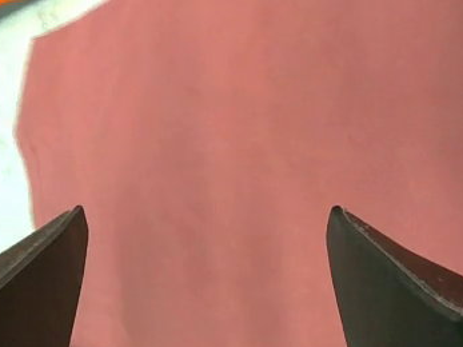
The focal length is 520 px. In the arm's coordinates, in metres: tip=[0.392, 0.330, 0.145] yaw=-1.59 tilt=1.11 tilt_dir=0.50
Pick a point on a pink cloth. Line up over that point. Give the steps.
Pink cloth: pixel (403, 43)
Where the gripper would land: (400, 200)
Gap right in the image ≈ 0.004 m
Gap up in the image ≈ 0.070 m
Image right, in the arm's axes = (cos(yaw), sin(yaw)) = (cos(-1.59), sin(-1.59)) = (-0.019, -1.000)
Image up, in the arm's axes = (-sin(yaw), cos(yaw)) = (1.000, -0.019)
Move = gap right · image right + gap up · image up = 0.004 · (-0.019, -1.000) + 0.070 · (1.000, -0.019) = (0.070, -0.005) m
New position = tip + move = (0.392, 0.330) + (0.070, -0.005) = (0.462, 0.325) m
Distance to move = √(0.070² + (-0.005)²) = 0.070 m
Already lined up (within 0.02 m)? 0.070 ≥ 0.02, so no
